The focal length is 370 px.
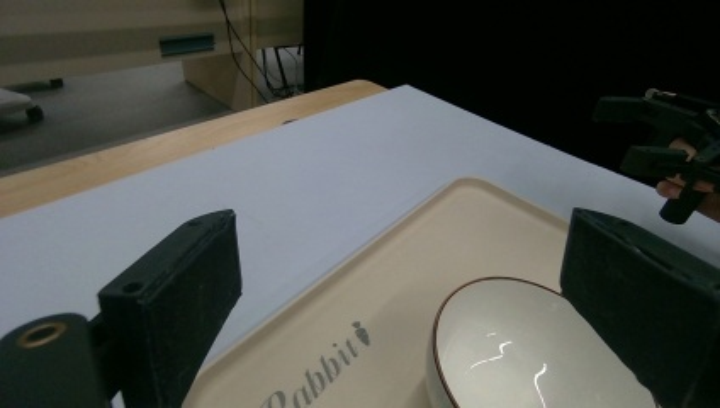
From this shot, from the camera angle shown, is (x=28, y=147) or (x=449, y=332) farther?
(x=28, y=147)

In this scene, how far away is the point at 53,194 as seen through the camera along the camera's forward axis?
34.9cm

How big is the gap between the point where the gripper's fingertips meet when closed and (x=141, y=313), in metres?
0.072

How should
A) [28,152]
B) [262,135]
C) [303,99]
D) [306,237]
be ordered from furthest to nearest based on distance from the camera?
[28,152]
[303,99]
[262,135]
[306,237]

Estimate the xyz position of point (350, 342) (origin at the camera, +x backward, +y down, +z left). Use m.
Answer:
(-0.255, 0.096, 0.007)

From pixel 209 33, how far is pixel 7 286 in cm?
134.4

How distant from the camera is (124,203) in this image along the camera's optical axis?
1.084ft

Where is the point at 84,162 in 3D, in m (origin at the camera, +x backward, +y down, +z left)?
(-0.397, -0.046, 0.300)

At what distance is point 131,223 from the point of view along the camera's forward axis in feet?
1.029

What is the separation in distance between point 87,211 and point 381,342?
27.2 cm

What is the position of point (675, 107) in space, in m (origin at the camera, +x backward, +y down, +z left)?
(-0.352, -0.093, -0.303)

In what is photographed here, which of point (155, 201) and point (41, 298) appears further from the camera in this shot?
point (155, 201)

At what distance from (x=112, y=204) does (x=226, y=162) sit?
0.117m

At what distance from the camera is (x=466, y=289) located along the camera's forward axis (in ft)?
0.746

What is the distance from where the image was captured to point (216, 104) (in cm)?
174.8

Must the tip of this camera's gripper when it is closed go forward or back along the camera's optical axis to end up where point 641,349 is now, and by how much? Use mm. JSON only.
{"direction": "back", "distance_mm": 42}

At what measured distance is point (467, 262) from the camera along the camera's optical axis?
1.102 feet

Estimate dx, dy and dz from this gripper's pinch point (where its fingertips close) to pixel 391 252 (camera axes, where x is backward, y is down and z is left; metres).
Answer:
(-0.217, 0.036, -0.018)

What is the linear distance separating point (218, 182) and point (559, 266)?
13.62 inches

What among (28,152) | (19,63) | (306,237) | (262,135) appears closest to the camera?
(306,237)

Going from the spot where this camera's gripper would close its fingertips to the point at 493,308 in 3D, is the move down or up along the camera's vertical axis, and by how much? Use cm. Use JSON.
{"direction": "down", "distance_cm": 5.8}

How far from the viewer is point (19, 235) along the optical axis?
285 mm

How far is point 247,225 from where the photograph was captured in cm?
33.3

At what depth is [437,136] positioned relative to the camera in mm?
534

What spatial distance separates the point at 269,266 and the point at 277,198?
0.089 meters

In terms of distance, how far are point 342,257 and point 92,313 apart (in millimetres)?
182
